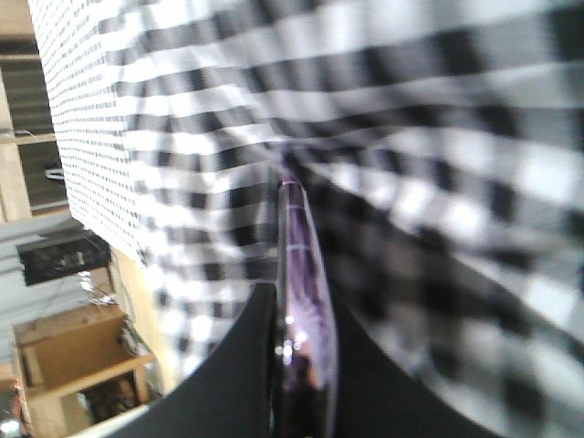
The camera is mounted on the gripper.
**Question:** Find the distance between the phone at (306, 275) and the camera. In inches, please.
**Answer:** 4.4in.

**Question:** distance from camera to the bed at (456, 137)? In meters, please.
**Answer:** 0.142m.

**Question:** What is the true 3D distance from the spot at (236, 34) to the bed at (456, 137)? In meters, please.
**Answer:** 0.101m.

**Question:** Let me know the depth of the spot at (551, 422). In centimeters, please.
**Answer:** 14.0cm.

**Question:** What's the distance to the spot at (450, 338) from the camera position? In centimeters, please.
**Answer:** 16.8cm.

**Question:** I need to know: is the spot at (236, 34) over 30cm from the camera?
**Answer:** No.

